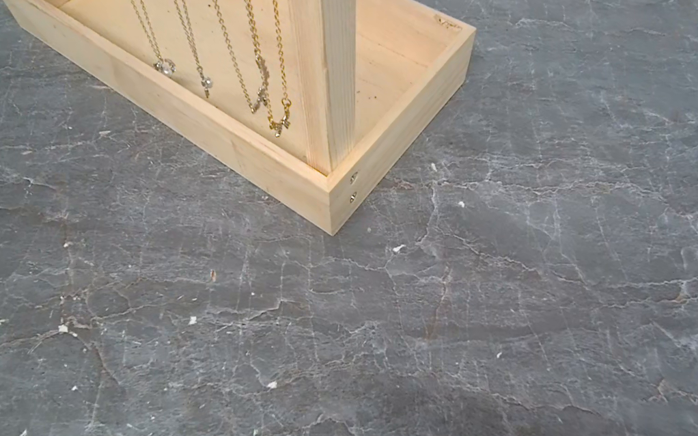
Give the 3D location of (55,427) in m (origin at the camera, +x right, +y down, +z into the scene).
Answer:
(-0.135, 0.090, 0.202)

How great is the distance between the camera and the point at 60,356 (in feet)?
0.727

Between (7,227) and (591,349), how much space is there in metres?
0.325

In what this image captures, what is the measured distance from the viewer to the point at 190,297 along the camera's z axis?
24.0cm

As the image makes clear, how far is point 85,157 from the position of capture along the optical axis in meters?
0.295

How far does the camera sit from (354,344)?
0.736 ft

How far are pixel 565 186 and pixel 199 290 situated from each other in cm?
22.1

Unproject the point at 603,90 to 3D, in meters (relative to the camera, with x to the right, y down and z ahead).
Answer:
(0.178, -0.082, 0.331)

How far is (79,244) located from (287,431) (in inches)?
6.14

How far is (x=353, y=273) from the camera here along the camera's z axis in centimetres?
24.8

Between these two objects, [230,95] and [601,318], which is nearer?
[601,318]

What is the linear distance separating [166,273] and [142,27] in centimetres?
21.0

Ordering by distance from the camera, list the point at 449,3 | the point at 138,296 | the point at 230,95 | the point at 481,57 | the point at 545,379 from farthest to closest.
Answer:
the point at 449,3 > the point at 481,57 > the point at 230,95 > the point at 138,296 > the point at 545,379

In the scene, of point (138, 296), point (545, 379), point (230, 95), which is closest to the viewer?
point (545, 379)

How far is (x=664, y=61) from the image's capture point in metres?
0.350

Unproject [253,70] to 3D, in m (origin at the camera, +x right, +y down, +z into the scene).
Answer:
(-0.068, -0.096, 0.338)

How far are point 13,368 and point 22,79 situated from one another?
0.690 feet

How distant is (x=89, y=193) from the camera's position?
0.278m

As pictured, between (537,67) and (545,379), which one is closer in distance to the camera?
(545,379)

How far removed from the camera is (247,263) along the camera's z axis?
0.824 ft

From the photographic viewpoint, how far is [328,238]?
10.26 inches

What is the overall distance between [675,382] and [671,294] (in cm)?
4.6

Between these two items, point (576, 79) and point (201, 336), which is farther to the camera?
point (576, 79)
